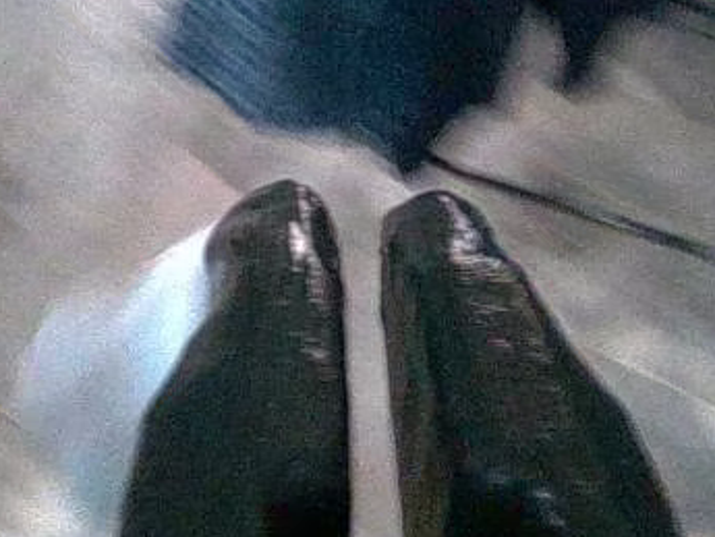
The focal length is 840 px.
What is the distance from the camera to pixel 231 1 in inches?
24.21

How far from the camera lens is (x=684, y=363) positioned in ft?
3.526

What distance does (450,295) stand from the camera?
7.2cm

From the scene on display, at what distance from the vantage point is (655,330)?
110.5cm

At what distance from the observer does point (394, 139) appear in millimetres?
731

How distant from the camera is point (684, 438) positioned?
1.001 metres

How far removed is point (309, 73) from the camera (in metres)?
0.657

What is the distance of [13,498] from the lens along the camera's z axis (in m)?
0.846
